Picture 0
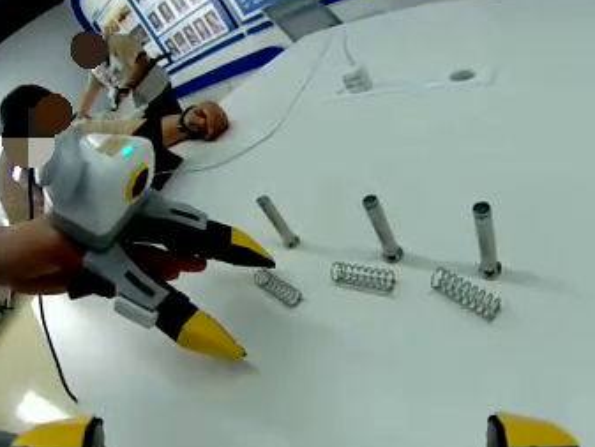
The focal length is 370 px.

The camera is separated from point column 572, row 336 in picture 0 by 6.4 in.
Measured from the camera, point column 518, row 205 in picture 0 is 10.0 in away.
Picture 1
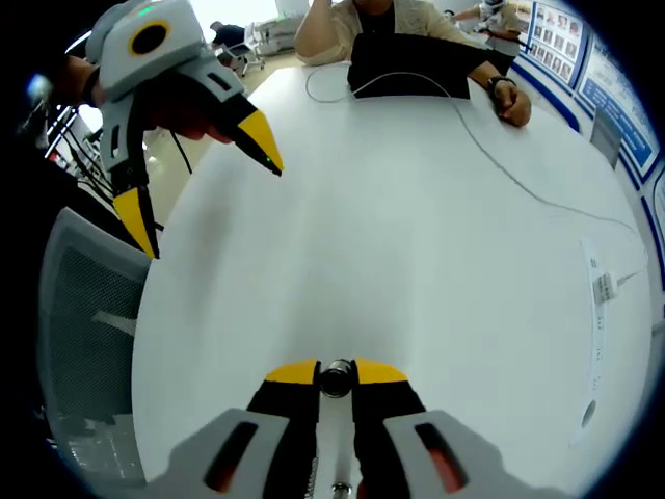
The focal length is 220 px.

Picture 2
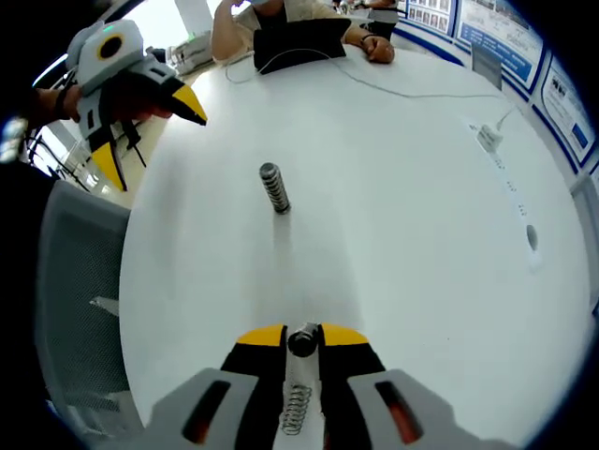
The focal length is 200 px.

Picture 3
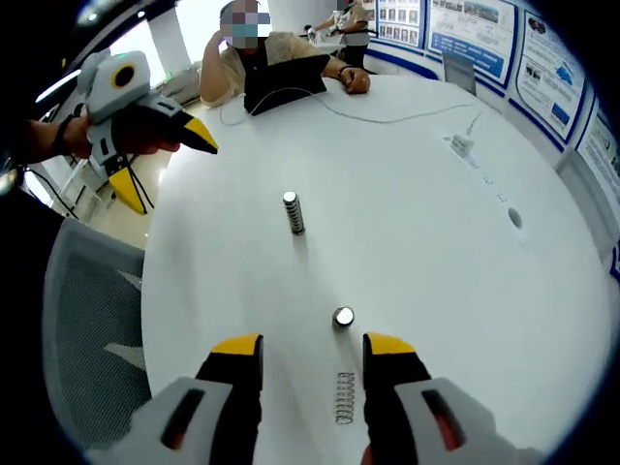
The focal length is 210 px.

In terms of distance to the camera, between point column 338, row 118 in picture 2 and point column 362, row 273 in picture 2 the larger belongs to point column 338, row 118 in picture 2.
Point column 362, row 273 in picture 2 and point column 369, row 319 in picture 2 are 1.5 in apart.
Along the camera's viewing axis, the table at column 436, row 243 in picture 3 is 8.3 in out.
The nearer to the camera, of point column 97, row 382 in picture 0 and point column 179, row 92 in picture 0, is point column 97, row 382 in picture 0.
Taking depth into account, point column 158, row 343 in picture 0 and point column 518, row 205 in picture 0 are 13.6 in apart.
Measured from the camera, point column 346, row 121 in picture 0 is 19.6 in away.
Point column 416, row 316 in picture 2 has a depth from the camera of 5.3 in.
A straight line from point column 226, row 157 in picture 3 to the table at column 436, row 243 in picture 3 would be 14.4 in long.
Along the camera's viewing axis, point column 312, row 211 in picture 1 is 7.8 in out.
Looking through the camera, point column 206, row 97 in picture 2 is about 12.7 in away.
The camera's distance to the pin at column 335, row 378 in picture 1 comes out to 3.9 in.
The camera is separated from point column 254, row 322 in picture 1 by 6.5 in.
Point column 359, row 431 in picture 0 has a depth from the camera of 7.4 in.
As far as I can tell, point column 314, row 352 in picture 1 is 6.0 in from the camera.
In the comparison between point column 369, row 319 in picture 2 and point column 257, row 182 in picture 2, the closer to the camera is point column 369, row 319 in picture 2.
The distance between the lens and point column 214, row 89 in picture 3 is 17.6 in.
